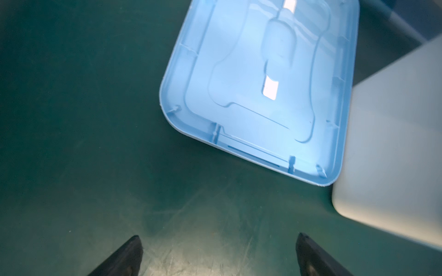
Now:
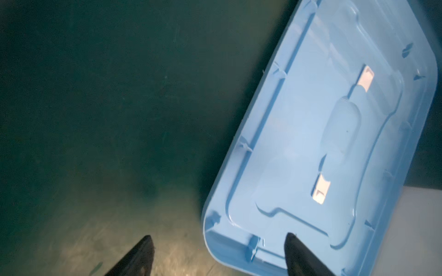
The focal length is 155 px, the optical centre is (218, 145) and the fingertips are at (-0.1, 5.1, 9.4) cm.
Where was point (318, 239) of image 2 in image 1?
[280, 132]
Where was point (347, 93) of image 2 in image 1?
[275, 15]
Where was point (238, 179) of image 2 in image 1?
[190, 77]
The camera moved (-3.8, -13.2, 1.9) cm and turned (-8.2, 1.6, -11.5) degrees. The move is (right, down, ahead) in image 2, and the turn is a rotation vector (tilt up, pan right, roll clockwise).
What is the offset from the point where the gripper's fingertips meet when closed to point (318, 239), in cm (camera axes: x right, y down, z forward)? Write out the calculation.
In image 1: (280, 132)
Lens distortion: small
Corrected for the turn = (280, 132) rotated by (8.2, -1.6, 11.5) degrees = (280, 122)
Parallax in y = 122 − 239 = -117 px
Pixels from centre = 122 − 145 = -23 px
Depth = (focal length × move down − pixels from centre × move ahead) ÷ parallax = (155 × (-13.2) − (-23) × 1.9) ÷ (-117) = (-2046 − (-43.7)) ÷ (-117) = -2002.3 ÷ (-117) = 17.1 cm
Right of the camera ≈ 11.1 cm
Down from the camera ≈ 9.6 cm
From the fingertips = (right, down, depth) − fingertips = (11.1, 9.6, 17.1) − (-0.1, 5.1, 9.4) = (11.2, 4.5, 7.7) cm
Between the fingers? no
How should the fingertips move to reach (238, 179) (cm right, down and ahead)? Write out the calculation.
In image 1: (190, 77)
Lens distortion: small
Corrected for the turn = (190, 77) rotated by (8.2, -1.6, 11.5) degrees = (201, 43)
Parallax in y = 43 − 179 = -136 px
Pixels from centre = 43 − 145 = -102 px
Depth = (focal length × move down − pixels from centre × move ahead) ÷ parallax = (155 × (-13.2) − (-102) × 1.9) ÷ (-136) = (-2046 − (-193.8)) ÷ (-136) = -1852.2 ÷ (-136) = 13.6 cm
Right of the camera ≈ 1.8 cm
Down from the camera ≈ 2.7 cm
From the fingertips = (right, down, depth) − fingertips = (1.8, 2.7, 13.6) − (-0.1, 5.1, 9.4) = (1.9, -2.4, 4.2) cm
Between the fingers? no
